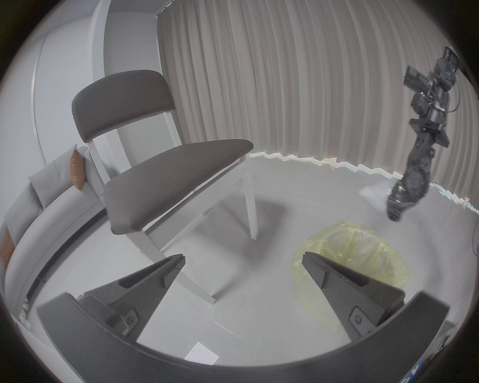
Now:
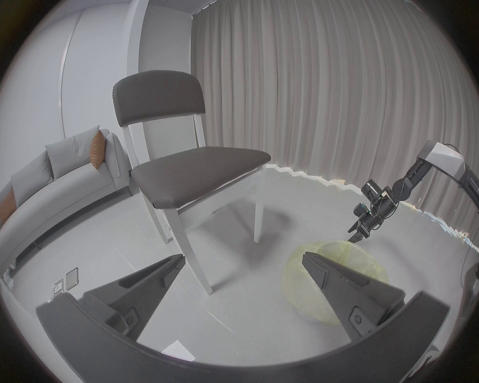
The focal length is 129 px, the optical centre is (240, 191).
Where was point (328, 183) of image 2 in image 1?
[320, 163]
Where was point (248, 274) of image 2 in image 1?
[250, 275]
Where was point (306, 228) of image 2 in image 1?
[305, 215]
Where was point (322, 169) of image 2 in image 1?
[312, 149]
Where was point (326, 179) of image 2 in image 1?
[317, 159]
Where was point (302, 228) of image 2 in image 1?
[301, 215]
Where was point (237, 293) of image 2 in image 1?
[241, 298]
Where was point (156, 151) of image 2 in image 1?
[137, 158]
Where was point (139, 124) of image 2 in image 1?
[111, 134]
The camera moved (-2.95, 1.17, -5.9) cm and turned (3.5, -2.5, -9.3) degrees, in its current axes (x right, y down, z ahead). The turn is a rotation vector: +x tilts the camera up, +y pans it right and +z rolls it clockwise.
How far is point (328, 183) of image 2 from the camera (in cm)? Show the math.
Same point in image 1: (320, 163)
Lens distortion: too large to triangulate
Depth ≈ 121.4 cm
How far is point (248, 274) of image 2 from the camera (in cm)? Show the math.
Same point in image 1: (250, 275)
Lens distortion: too large to triangulate
Depth ≈ 49.2 cm
